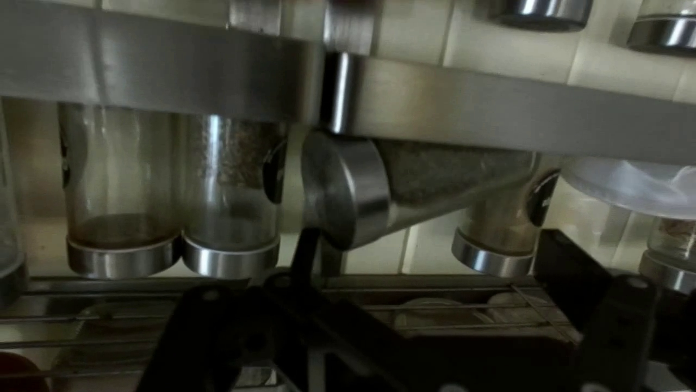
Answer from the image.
**Question:** Is pixel x=648, y=251 set back farther from the camera than pixel x=117, y=189?
a: No
b: Yes
**Answer:** b

**Question:** depth from camera for the upright jar @ x=232, y=190
a: 4.1 inches
b: 6.5 inches
c: 2.6 inches
**Answer:** b

**Question:** Find the distance between the upright jar @ x=232, y=190 and pixel x=289, y=222.
a: 0.9 inches
b: 0.5 inches
c: 1.4 inches
d: 2.4 inches
**Answer:** d

**Question:** Let me know the depth of pixel x=206, y=292.
a: 16.6 inches
b: 6.6 inches
c: 10.5 inches
d: 4.2 inches
**Answer:** d

**Question:** Is pixel x=32, y=204 or is pixel x=397, y=224 the farther one from the camera?
a: pixel x=32, y=204
b: pixel x=397, y=224
**Answer:** a

**Question:** Where along the depth axis is pixel x=289, y=222, counting from the camera?
a: 12.3 inches
b: 8.7 inches
c: 6.2 inches
d: 17.2 inches
**Answer:** b

